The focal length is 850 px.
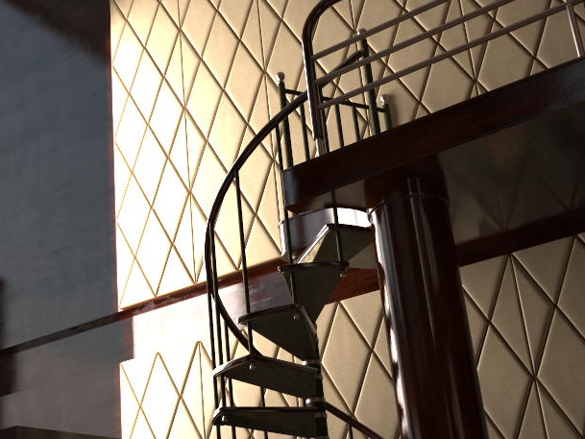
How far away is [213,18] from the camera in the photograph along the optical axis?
548cm

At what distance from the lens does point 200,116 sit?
5284 millimetres

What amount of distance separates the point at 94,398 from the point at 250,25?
247cm

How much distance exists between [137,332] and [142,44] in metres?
1.97

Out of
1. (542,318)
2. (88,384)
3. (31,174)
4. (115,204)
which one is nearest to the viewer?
(542,318)

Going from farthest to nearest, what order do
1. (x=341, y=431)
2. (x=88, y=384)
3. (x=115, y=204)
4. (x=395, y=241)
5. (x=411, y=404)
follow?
(x=115, y=204), (x=88, y=384), (x=341, y=431), (x=395, y=241), (x=411, y=404)

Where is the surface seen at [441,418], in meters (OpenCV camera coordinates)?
(0.51, 0.68, 2.90)

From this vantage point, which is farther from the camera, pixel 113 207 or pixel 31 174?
pixel 31 174

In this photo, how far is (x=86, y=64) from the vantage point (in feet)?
20.0

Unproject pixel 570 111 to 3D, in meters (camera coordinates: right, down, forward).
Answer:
(0.93, -0.36, 2.92)

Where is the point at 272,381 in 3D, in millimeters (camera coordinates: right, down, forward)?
(-84, 677, 3516)

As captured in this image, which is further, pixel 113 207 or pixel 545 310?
pixel 113 207

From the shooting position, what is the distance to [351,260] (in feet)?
13.2

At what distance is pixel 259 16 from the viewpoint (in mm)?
5277

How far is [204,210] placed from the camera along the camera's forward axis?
198 inches

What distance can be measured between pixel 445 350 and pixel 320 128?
3.43 feet

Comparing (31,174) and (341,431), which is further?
(31,174)

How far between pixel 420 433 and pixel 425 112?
200 cm

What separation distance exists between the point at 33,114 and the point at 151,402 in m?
2.56

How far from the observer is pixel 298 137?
15.8 feet

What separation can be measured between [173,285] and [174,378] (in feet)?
1.83

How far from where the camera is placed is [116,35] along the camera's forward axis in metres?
5.95

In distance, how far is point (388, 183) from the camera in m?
3.28
